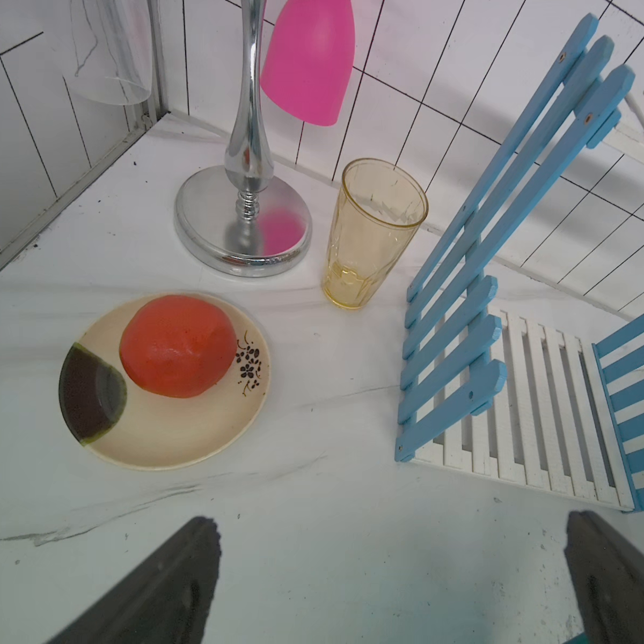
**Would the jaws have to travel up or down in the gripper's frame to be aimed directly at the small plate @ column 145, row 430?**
Down

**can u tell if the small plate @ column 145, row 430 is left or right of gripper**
Left

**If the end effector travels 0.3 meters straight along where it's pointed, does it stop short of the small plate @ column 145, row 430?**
No

